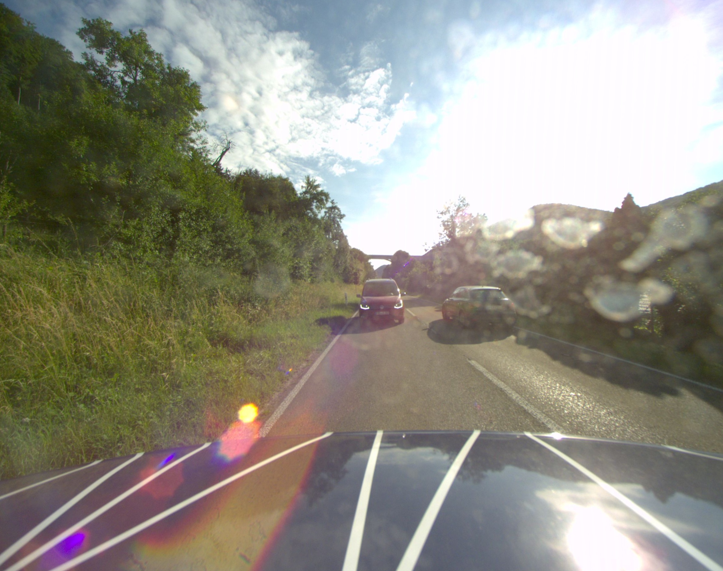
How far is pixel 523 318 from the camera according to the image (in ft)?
23.7

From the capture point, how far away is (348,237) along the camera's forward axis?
4271 centimetres

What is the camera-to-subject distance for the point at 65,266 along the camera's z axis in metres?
6.57

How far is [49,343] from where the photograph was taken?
13.0ft

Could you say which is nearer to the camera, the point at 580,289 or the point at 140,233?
the point at 140,233

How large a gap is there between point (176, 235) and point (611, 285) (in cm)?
1542

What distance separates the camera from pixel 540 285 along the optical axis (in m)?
14.1

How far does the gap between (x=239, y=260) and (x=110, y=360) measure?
877 centimetres

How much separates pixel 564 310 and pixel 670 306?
156 inches

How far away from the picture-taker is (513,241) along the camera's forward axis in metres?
30.3

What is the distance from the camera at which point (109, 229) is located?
7187 millimetres

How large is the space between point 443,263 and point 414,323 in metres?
40.7

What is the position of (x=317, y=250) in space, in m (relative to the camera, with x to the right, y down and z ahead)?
(-3.97, -3.19, 27.07)

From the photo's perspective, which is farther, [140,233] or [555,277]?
[555,277]

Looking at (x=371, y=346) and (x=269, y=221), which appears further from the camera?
(x=269, y=221)

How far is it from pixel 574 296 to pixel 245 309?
41.6 ft

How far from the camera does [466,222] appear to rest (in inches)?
1432

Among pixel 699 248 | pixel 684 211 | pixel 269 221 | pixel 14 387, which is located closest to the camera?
pixel 14 387

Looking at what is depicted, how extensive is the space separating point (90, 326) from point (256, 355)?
2.69 m

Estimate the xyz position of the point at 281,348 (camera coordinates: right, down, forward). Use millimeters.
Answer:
(-1823, 1480, 6813)

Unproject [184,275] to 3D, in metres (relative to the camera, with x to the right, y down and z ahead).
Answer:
(-5.03, -0.27, 8.63)

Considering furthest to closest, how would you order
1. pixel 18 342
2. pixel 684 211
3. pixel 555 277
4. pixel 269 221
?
pixel 269 221, pixel 555 277, pixel 684 211, pixel 18 342

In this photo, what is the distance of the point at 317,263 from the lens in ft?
88.2
